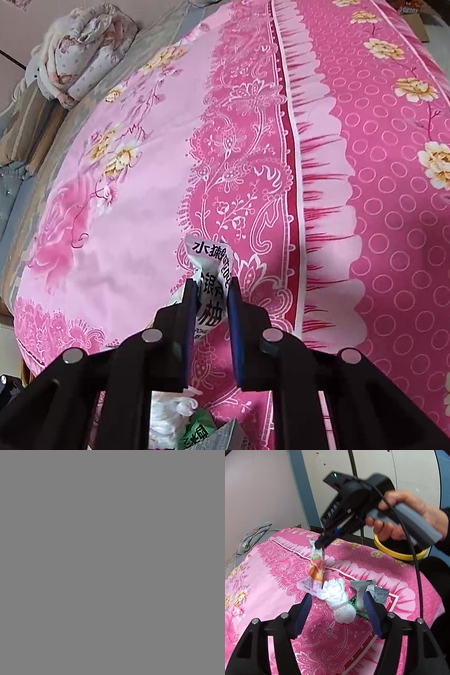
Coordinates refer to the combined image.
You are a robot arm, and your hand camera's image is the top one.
I'd like the distance from the camera to the wrapper at (x=211, y=283). (in inches) No need to be exact. Roughly 5 inches from the viewpoint.
Find the distance between the surface at (x=30, y=239) and the camera. (in inches) No need to be exact. That's 33 inches.
the surface at (x=324, y=241) further than 5 inches from cam
Return a boolean. true
The surface at (x=200, y=265) from the surface at (x=64, y=89), distance in inches? No need to be exact. Straight line: 66 inches.
Tell me the distance from the camera to the surface at (x=299, y=365). (in inches) No need to be exact. Its depth is about 3 inches.
How far from the surface at (x=30, y=239) is the wrapper at (x=211, y=283) in inches? No need to be exact. It comes to 42 inches.
